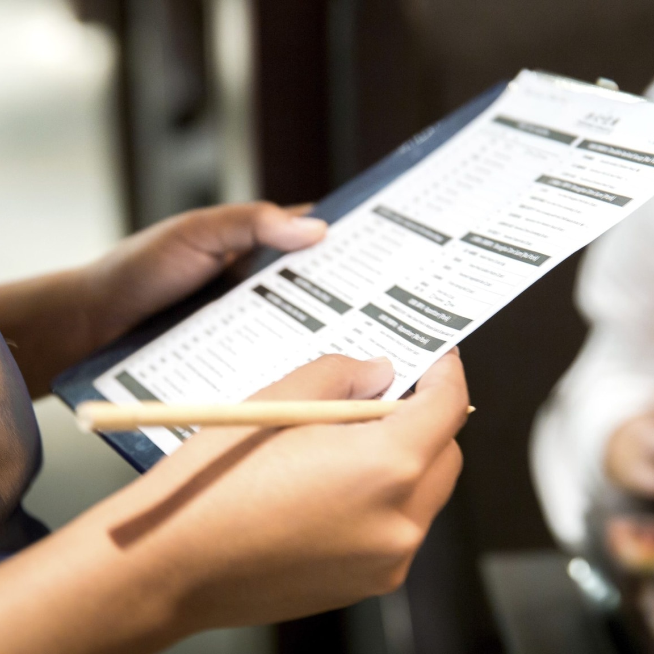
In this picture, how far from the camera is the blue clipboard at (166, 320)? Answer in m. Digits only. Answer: 0.440
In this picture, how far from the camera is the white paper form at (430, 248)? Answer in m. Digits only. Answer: 0.383
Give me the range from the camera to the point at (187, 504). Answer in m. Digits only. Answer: 0.283
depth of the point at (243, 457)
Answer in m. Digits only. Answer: 0.293
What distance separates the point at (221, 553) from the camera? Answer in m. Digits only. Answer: 0.282
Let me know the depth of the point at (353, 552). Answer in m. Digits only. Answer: 0.297
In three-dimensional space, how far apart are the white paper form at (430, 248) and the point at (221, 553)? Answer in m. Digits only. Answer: 0.180
